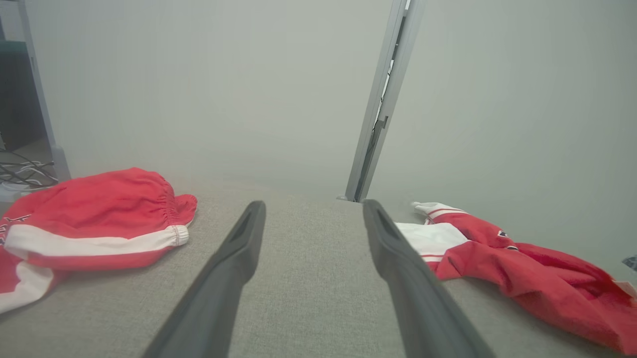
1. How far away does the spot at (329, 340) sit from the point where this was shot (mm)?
200
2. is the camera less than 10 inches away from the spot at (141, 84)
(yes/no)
No
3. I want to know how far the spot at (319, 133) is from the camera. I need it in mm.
669
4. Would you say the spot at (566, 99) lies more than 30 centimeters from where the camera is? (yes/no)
Yes
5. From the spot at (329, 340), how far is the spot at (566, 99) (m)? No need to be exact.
0.81
